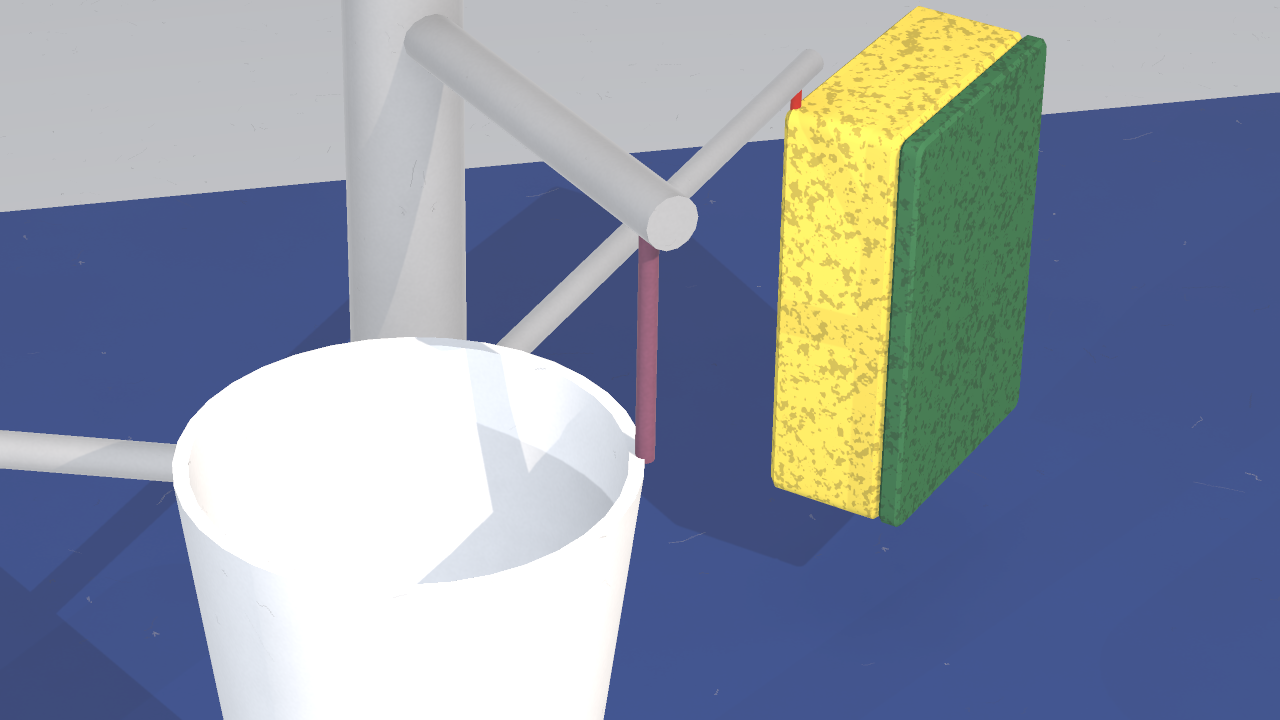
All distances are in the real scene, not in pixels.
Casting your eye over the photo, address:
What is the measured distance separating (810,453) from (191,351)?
22.9 centimetres

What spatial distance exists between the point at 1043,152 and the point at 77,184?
1.514m

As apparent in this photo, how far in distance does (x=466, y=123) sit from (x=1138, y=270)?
1602mm

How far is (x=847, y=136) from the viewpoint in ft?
3.076

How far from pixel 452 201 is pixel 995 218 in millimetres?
250

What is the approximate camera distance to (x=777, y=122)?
275.9 centimetres

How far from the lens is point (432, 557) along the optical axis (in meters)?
0.766

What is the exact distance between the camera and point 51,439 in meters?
0.809

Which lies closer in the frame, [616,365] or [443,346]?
[443,346]

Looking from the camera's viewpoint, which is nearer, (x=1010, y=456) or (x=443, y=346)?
(x=443, y=346)

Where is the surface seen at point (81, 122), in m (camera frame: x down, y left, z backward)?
(-0.172, 0.406, -2.742)

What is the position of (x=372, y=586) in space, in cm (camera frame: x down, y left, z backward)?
(4.1, 4.8, -67.5)

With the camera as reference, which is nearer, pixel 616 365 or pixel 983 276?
pixel 983 276

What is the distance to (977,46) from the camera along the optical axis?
0.976 meters

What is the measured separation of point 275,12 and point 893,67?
1.976 meters

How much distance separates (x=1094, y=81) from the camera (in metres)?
2.823

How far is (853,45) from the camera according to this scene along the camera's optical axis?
9.409ft

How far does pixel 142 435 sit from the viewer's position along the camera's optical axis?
1.090 m

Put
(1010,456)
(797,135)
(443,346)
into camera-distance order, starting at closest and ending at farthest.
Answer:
1. (443,346)
2. (797,135)
3. (1010,456)

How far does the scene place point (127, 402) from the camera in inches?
43.49

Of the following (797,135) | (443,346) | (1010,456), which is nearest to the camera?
(443,346)

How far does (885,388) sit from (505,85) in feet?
0.890

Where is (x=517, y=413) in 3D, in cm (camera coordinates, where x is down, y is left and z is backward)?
(1.1, 2.4, -74.7)
